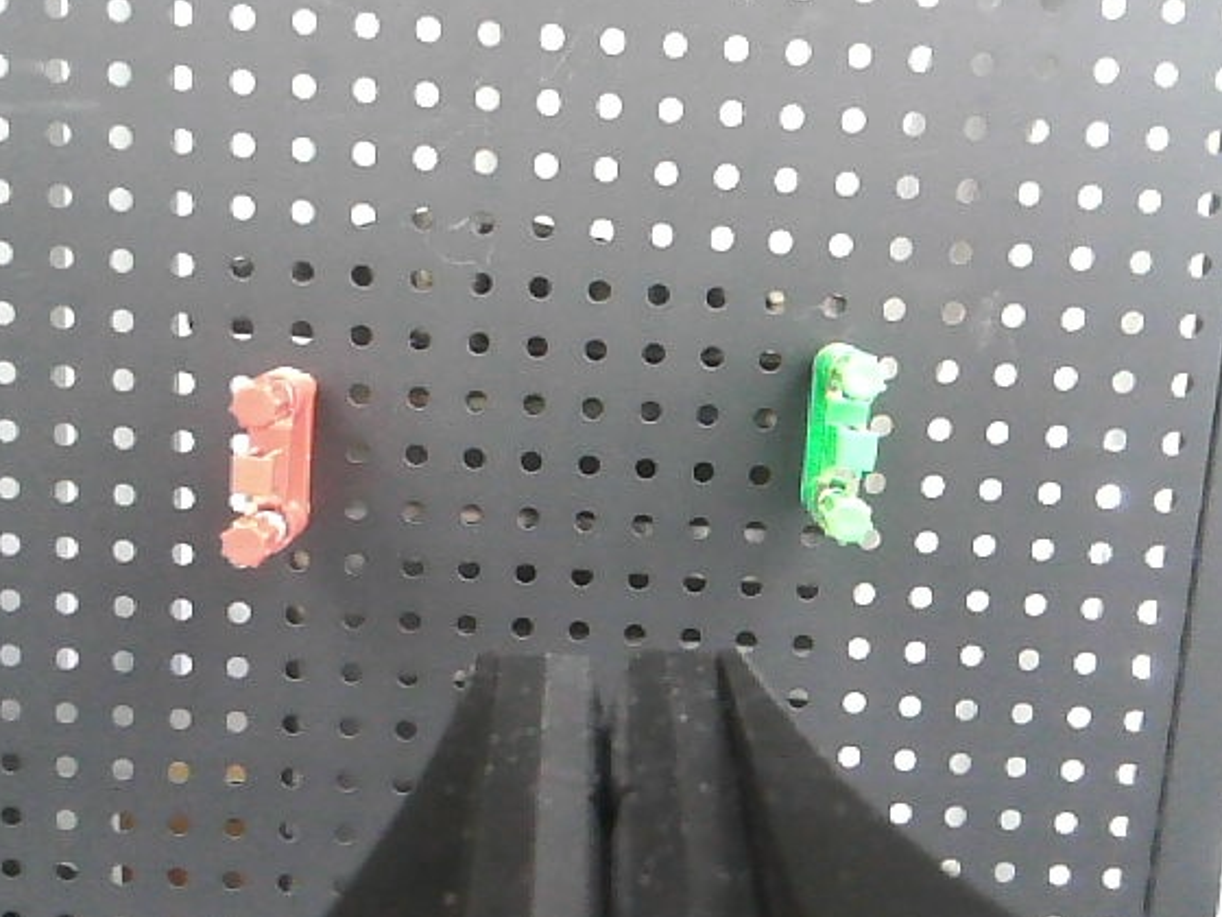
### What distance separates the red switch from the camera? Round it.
0.27 m.

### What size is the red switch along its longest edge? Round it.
0.05 m.

